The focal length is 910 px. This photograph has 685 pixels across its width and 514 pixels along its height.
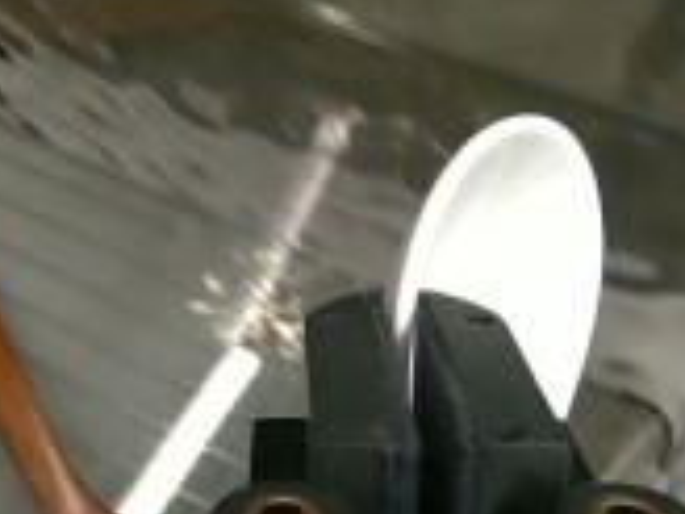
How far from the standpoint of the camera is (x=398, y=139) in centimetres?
15.5

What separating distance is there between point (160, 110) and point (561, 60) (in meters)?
0.08

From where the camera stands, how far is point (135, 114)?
0.623ft

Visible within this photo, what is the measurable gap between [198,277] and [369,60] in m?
0.08

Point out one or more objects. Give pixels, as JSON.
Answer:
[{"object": "white spoon", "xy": [511, 252]}]

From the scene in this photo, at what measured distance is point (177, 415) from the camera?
18.3cm

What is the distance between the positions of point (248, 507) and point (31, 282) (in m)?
0.14

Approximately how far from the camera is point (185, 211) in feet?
0.68

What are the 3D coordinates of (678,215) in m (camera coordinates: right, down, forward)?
(0.050, -0.006, 0.138)

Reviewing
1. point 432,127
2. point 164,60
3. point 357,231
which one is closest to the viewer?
point 432,127

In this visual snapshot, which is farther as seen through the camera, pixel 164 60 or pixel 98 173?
pixel 98 173

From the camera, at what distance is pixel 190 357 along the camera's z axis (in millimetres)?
189

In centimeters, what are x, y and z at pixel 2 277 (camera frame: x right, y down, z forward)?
(-7.5, 0.5, 19.8)

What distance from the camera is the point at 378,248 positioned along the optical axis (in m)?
0.19

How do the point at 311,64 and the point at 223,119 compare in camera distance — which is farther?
the point at 223,119

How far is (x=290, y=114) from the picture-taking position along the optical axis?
16.4 cm

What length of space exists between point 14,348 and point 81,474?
32 mm

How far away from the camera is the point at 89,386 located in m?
0.19
